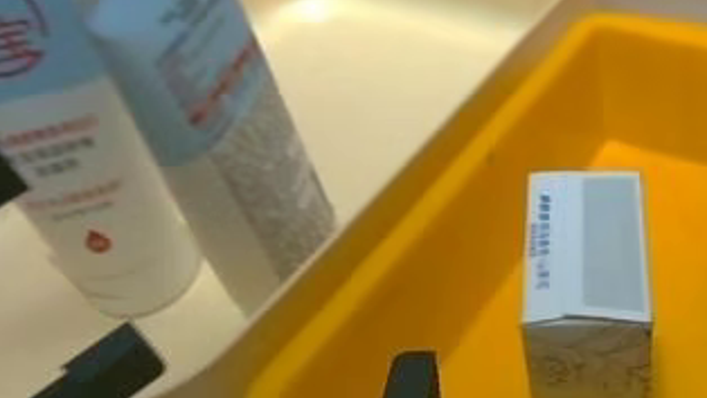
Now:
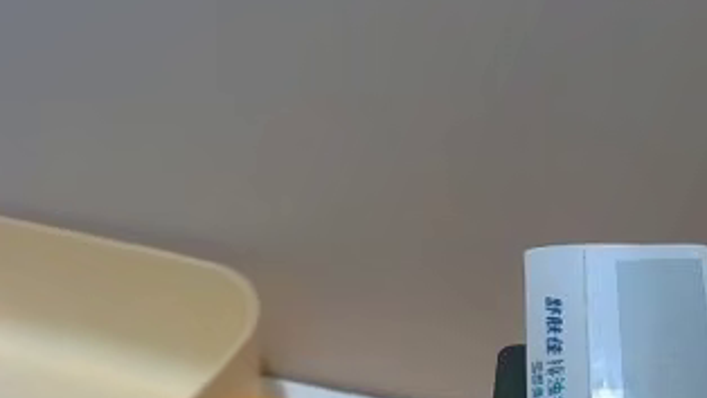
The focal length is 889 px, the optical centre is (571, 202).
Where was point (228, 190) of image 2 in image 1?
out of view
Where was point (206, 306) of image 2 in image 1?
out of view
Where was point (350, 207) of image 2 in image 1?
out of view
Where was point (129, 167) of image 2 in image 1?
out of view
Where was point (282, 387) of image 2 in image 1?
hidden
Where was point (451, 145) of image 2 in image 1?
out of view
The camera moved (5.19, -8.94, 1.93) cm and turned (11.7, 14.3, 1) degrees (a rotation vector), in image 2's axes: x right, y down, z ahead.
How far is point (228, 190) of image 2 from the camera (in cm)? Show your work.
Match in image 1: out of view, so can't triangulate
Estimated depth ≈ 44.3 cm
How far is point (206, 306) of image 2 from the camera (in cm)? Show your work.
Match in image 1: out of view, so can't triangulate
Estimated depth ≈ 46.2 cm
